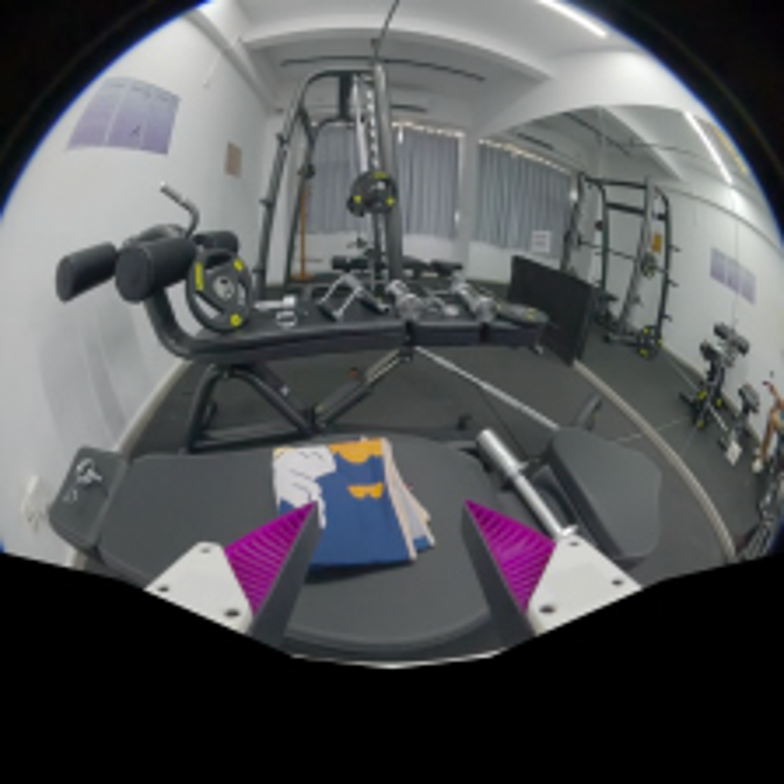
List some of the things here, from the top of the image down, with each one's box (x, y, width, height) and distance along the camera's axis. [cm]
- gray curtain: [308, 126, 150, 112]; 369.5 cm
- gray curtain: [476, 144, 94, 115]; 411.0 cm
- black weight bench: [56, 228, 483, 224]; 48.9 cm
- black foam roller pad: [192, 231, 46, 21]; 78.2 cm
- wall poster: [532, 231, 21, 25]; 244.1 cm
- black weight plate: [186, 248, 66, 84]; 75.0 cm
- black weight bench: [49, 430, 609, 232]; 33.5 cm
- folded blue towel: [273, 438, 161, 129]; 38.4 cm

